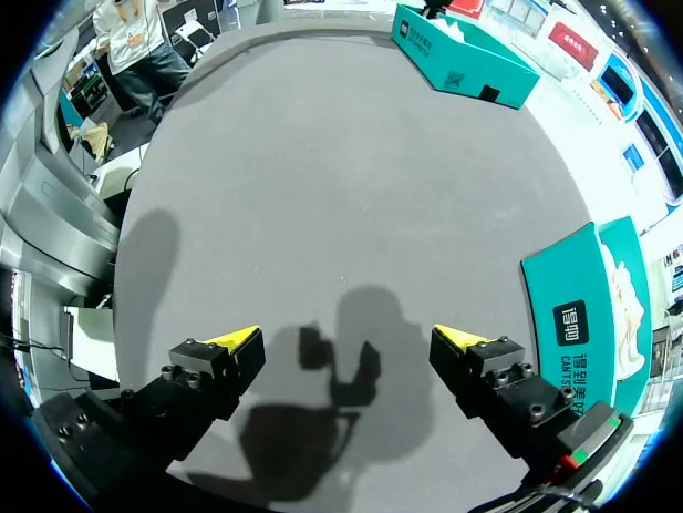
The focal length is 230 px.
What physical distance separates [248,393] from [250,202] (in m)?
0.23

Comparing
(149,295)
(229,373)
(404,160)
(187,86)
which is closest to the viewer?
(229,373)

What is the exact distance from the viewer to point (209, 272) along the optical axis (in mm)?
251

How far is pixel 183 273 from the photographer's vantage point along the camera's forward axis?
248 millimetres

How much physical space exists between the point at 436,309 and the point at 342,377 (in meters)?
0.13

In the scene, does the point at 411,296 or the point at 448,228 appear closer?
the point at 411,296

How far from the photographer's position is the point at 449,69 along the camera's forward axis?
331 mm

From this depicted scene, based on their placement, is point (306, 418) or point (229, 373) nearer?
point (229, 373)

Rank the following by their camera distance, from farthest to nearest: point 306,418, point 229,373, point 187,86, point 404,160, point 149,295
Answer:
point 187,86
point 404,160
point 149,295
point 306,418
point 229,373

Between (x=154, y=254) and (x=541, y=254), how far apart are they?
560mm

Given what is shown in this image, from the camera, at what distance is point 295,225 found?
27.5cm

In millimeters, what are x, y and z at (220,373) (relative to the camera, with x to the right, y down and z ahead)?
(-42, 41, 66)

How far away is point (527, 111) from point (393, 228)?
0.63m

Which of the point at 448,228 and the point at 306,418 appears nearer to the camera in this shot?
the point at 306,418

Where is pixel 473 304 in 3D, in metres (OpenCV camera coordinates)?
(0.162, 0.060, 0.253)

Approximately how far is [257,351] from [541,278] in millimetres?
335

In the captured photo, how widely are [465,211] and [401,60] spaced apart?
0.47 m

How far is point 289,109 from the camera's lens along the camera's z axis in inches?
13.52

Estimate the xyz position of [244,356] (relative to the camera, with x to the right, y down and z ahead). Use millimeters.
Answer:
(-40, 41, 84)

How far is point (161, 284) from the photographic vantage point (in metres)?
0.24

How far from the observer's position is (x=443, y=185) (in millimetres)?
305

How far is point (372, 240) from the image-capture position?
274 mm

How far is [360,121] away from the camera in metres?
0.34
